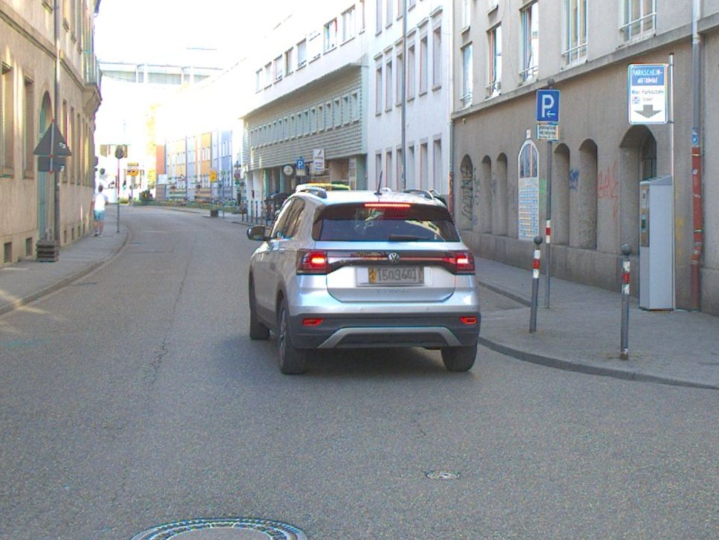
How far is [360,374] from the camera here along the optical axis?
33.6 feet

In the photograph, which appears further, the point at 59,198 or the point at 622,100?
the point at 59,198

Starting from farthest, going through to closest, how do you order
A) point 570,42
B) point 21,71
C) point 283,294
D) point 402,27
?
point 402,27, point 21,71, point 570,42, point 283,294

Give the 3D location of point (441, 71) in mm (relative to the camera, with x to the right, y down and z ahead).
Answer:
(2438, -5642, 35405)

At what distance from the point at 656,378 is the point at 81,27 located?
34156 mm

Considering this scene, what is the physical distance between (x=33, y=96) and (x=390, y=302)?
21.3m

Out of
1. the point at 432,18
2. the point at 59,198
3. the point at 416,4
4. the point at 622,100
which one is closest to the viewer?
the point at 622,100

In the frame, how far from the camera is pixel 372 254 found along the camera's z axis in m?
9.95

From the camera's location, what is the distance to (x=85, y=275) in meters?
24.6

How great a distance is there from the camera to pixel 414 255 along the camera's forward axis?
32.9 feet

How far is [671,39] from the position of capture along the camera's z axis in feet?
52.3

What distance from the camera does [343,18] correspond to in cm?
5311

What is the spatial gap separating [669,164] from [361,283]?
7.83 m

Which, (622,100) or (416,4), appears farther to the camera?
(416,4)

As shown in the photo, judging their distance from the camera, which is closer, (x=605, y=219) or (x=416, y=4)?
(x=605, y=219)

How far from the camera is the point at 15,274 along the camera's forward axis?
2273 cm

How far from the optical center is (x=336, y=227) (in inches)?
396

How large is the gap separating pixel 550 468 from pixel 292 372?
416 centimetres

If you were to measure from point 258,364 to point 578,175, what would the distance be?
11549 mm

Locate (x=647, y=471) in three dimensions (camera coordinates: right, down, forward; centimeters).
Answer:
(156, 104, 647)

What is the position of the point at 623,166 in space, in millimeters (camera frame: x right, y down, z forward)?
(4133, -1538, 18501)

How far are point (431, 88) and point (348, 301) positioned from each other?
2684 centimetres

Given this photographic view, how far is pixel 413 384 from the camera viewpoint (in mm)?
9680
